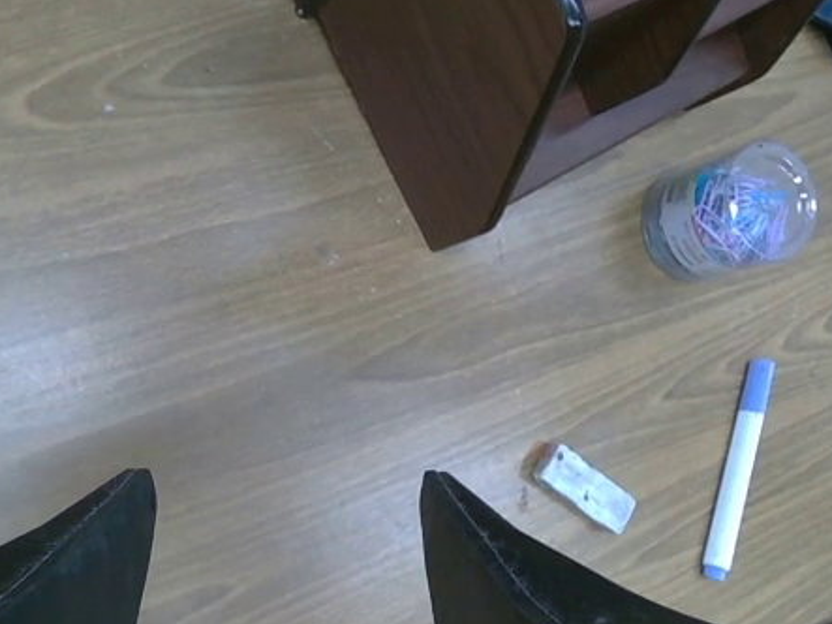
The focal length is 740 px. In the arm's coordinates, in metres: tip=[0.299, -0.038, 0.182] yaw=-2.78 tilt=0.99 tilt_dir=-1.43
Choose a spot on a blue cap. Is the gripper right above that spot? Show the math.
Blue cap: at (759, 374)
Where the gripper would land: (180, 472)
Gap right in the picture: about 0.310 m
Gap up in the picture: about 0.047 m
Picture right, in the arm's axes = (cos(yaw), sin(yaw)) = (cos(-2.78), sin(-2.78)) = (-0.935, -0.354)
Picture up, in the arm's axes = (-sin(yaw), cos(yaw)) = (0.354, -0.935)
Move = gap right * picture right + gap up * picture up = 0.310 * (-0.935, -0.354) + 0.047 * (0.354, -0.935) = (-0.273, -0.154) m
New position = tip + move = (0.299, -0.038) + (-0.273, -0.154) = (0.026, -0.192) m
Distance to move = sqrt((-0.273)^2 + (-0.154)^2) = 0.313 m
Lined up (within 0.02 m)? 0.313 >= 0.02, so no
